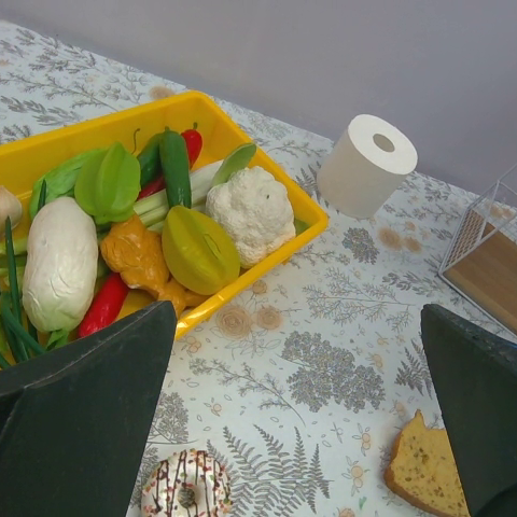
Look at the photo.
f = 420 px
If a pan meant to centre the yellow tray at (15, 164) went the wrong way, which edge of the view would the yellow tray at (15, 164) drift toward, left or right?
left
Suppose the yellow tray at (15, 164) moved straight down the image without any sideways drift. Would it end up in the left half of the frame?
yes
